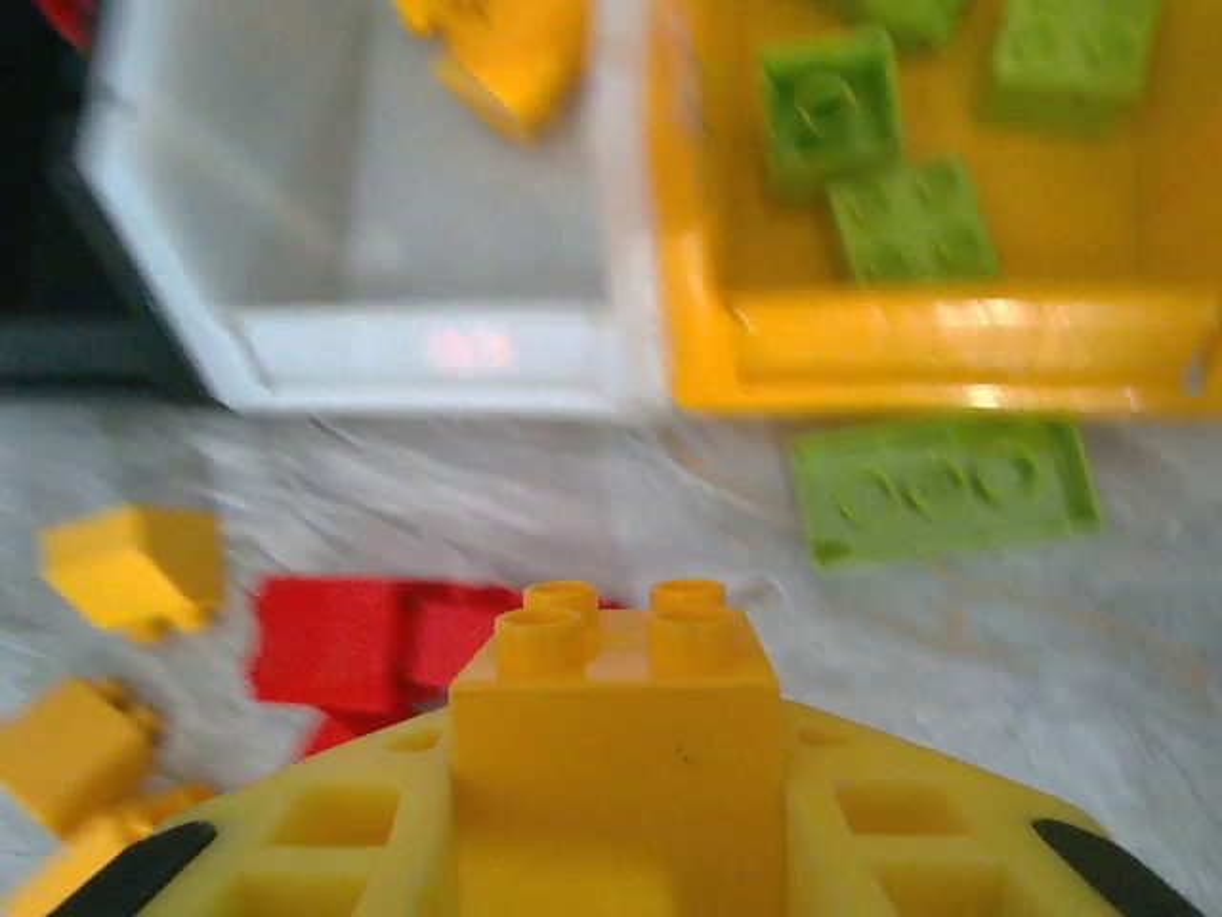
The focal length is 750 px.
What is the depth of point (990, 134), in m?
0.193
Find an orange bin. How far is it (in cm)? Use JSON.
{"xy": [1096, 323], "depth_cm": 14.3}
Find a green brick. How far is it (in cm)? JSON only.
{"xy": [829, 90], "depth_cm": 18.3}
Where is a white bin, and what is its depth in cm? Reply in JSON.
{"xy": [350, 249], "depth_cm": 23.1}
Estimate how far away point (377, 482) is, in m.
0.220
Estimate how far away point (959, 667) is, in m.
0.177
